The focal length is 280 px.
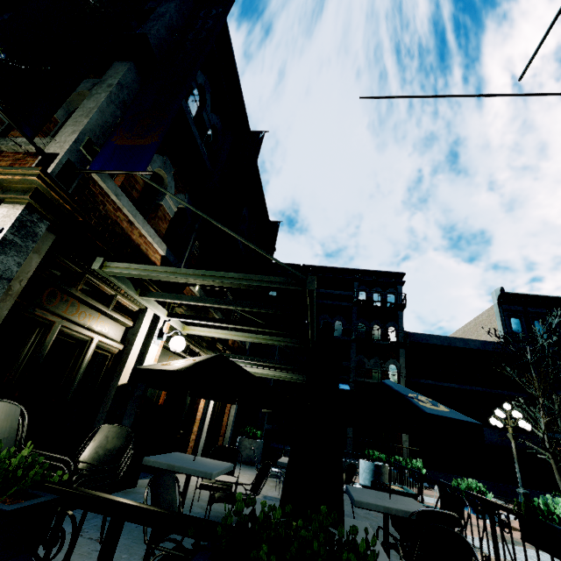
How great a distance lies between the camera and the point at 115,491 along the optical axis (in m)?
5.09

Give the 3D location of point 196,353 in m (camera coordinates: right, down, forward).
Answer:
(-2.38, 2.08, 7.99)

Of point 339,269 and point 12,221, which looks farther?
point 339,269

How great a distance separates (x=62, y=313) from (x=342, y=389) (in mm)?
14391

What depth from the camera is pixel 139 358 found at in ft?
16.9

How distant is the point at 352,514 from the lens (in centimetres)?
642

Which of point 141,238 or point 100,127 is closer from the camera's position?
point 100,127

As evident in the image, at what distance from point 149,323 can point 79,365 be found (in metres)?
1.43

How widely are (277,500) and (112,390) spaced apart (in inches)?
183

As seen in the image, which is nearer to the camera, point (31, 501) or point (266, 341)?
point (31, 501)

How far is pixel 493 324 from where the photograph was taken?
2380 centimetres

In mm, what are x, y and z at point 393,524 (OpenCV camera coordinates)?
(2329, 5048, 5801)

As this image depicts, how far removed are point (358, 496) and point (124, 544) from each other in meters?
3.12

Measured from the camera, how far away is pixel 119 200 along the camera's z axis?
4285 mm

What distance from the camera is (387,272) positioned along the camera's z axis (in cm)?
2023

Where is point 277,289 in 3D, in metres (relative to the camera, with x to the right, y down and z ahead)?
(-0.04, 0.12, 3.51)

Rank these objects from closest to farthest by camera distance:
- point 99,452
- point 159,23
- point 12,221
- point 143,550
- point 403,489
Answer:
1. point 12,221
2. point 143,550
3. point 99,452
4. point 159,23
5. point 403,489

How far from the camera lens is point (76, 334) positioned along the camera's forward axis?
159 inches

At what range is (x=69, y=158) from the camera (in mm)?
3352

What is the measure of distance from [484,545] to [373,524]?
232 cm

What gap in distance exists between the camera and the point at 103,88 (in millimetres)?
3887

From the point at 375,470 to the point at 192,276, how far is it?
1032cm

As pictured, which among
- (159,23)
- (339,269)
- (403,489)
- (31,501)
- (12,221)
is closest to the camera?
(31,501)
